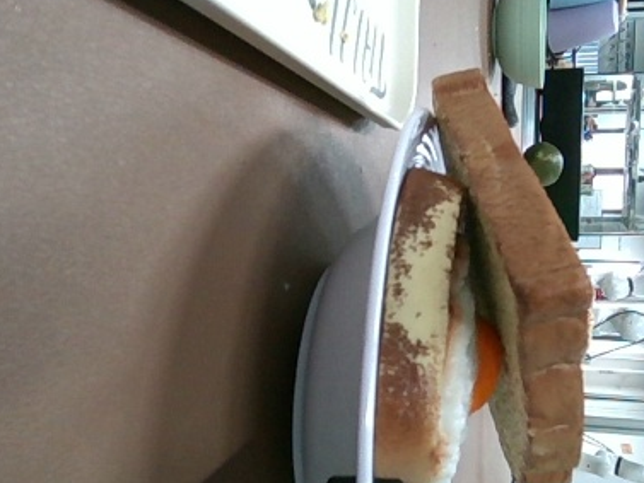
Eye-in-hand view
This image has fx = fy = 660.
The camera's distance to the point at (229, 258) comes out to 0.18 meters.
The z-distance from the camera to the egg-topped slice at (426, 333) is 0.17 meters.
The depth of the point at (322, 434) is 0.17 meters.
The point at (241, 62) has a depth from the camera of 0.19 meters.
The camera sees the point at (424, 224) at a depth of 0.18 meters.
